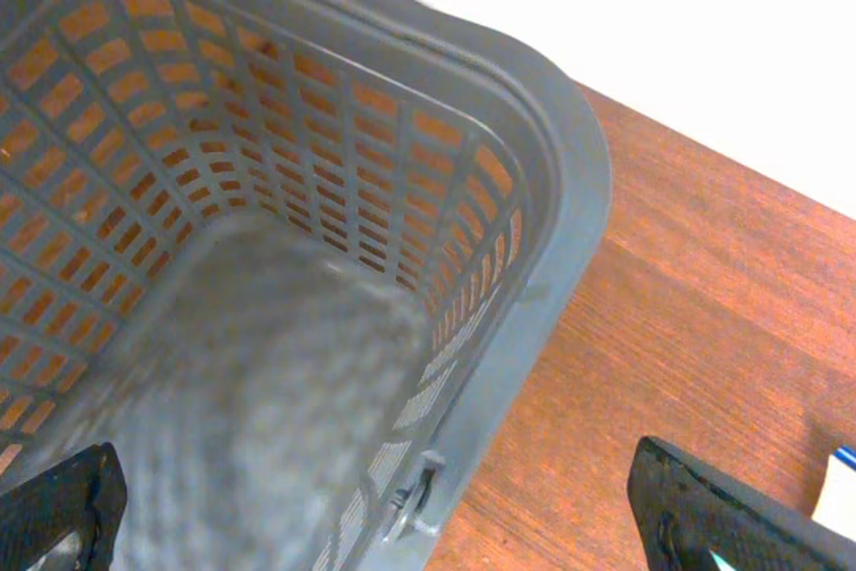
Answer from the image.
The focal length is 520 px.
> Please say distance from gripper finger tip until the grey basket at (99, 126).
From the fingertips, the distance to the grey basket at (99, 126) comes to 32.0 centimeters.
